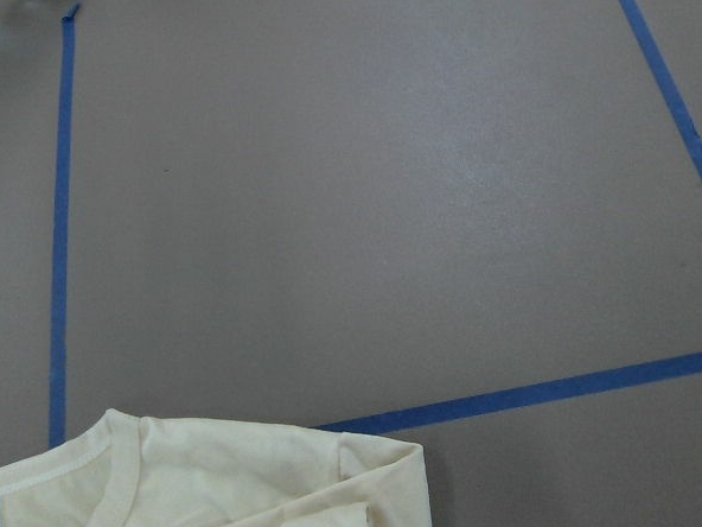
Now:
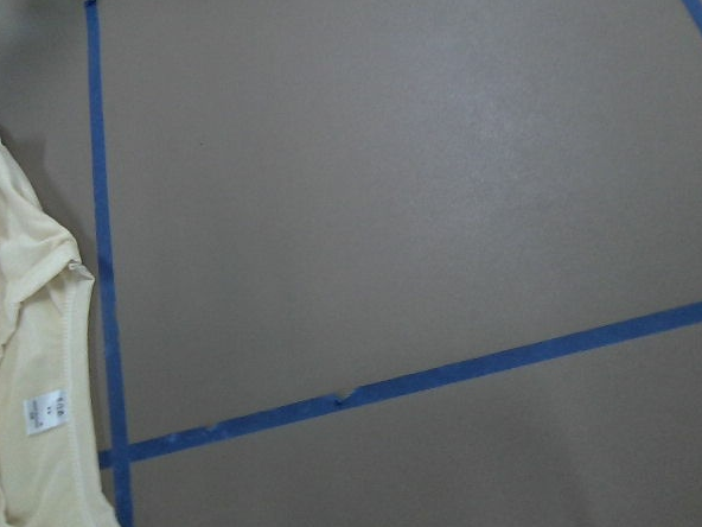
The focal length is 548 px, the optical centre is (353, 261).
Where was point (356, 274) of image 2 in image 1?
[307, 314]
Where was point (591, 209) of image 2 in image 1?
[541, 264]
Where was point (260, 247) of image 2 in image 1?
[214, 280]
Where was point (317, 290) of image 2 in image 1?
[267, 327]
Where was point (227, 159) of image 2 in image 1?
[189, 188]
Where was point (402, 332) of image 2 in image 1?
[348, 377]
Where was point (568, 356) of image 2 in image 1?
[509, 411]
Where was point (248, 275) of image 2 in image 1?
[200, 308]
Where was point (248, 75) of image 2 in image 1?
[217, 105]
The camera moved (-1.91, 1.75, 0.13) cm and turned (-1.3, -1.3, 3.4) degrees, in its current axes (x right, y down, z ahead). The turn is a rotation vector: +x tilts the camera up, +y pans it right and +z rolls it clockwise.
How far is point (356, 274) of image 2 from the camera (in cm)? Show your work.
Match in image 1: (307, 314)
Lens distortion: small
Without the rotation = (307, 314) rotated by (1.3, 1.3, -3.4) degrees = (322, 304)
Shift in x = 322 - 356 = -34 px
Pixels from centre = 322 - 353 = -31 px
Depth = (focal length * move right - pixels from centre * move ahead) / shift = (548 * (-1.91) - (-31) * 0.13) / (-34) = (-1046.68 - (-4.03)) / (-34) = -1042.65 / (-34) = 30.7 cm
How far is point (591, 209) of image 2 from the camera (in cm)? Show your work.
Match in image 1: (541, 264)
Lens distortion: small
Without the rotation = (541, 264) rotated by (1.3, 1.3, -3.4) degrees = (555, 240)
Shift in x = 555 - 591 = -36 px
Pixels from centre = 555 - 353 = 202 px
Depth = (focal length * move right - pixels from centre * move ahead) / shift = (548 * (-1.91) - 202 * 0.13) / (-36) = (-1046.68 - 26.26) / (-36) = -1072.94 / (-36) = 29.8 cm
